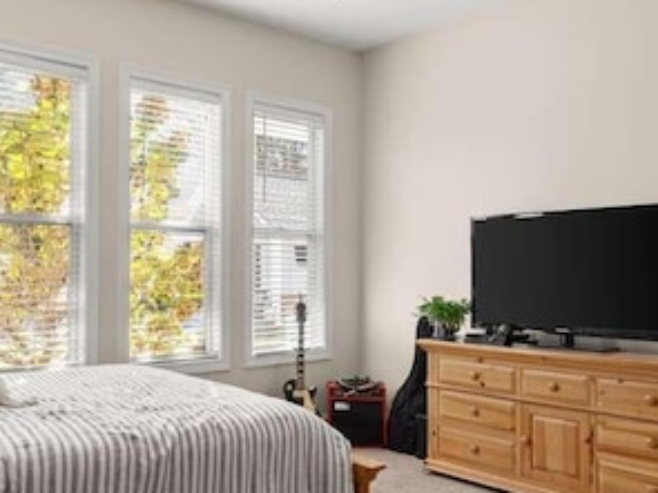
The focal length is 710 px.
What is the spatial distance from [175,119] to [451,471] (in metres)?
2.82

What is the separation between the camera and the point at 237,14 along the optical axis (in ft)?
16.0

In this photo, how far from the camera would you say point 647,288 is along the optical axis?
382 centimetres

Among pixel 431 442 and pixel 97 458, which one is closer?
pixel 97 458

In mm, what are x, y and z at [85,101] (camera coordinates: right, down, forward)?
(-1422, -835, 4122)

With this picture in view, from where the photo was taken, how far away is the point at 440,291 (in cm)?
511

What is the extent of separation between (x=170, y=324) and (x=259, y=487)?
8.08ft

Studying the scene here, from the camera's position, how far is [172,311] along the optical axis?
451cm

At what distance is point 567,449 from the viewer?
3821mm

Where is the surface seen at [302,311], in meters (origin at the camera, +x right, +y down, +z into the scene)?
(-0.20, 0.46, 4.97)

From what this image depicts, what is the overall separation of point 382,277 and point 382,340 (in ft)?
1.58

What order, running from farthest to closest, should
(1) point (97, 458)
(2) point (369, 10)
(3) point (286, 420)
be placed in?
(2) point (369, 10)
(3) point (286, 420)
(1) point (97, 458)

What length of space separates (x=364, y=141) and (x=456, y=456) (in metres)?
2.57

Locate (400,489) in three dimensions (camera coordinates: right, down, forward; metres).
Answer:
(0.41, 1.42, 4.08)

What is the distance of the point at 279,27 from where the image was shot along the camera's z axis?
203 inches

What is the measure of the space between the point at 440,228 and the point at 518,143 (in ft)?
2.60

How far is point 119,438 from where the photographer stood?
1949mm

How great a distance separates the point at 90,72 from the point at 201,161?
3.02ft

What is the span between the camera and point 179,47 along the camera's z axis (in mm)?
4609

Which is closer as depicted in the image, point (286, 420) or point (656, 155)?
point (286, 420)

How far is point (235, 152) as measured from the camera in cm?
487

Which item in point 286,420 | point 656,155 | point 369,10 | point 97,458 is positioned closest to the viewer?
point 97,458
